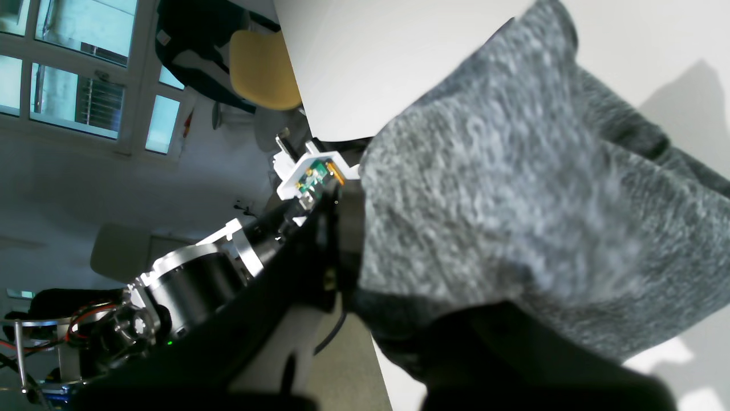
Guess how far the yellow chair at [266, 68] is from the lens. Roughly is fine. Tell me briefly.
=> Its depth is about 0.8 meters.
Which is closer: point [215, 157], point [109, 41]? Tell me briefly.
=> I'd say point [109, 41].
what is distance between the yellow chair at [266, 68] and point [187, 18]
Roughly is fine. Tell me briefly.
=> 0.8 meters or so.
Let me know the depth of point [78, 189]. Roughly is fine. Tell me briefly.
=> 2.0 meters or so.
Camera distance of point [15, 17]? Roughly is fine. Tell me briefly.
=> Somewhere near 1.4 meters.
